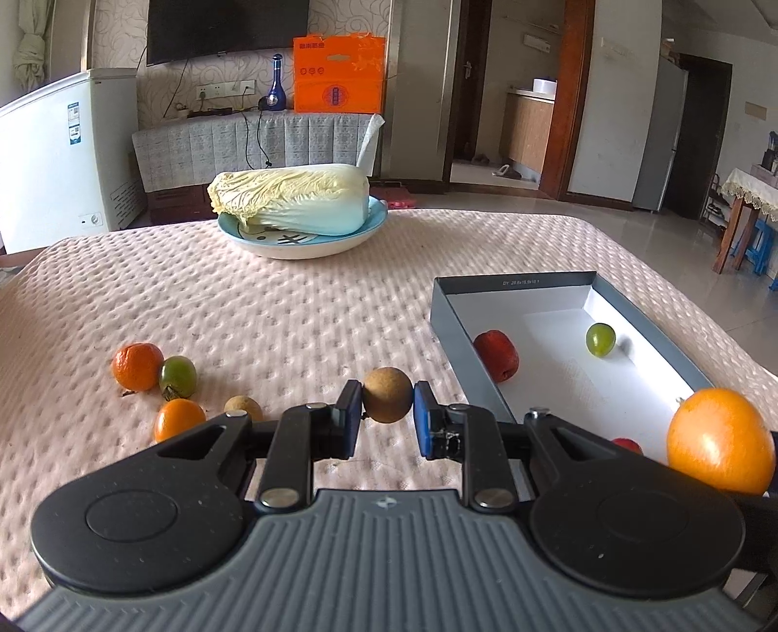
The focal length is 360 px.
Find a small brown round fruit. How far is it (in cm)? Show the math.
Pixel: (387, 389)
Opposite edges: (388, 367), (388, 423)
Span in pixels = 423 − 367 = 56 px
Actual span ≈ 2.2 cm
Depth = focal length × actual span ÷ span in pixels = 360 × 2.2 ÷ 56 = 14.1 cm
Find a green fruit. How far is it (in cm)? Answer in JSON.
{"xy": [601, 336], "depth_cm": 25.7}
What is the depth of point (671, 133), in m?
2.22
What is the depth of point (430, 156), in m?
2.05
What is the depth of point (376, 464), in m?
0.19
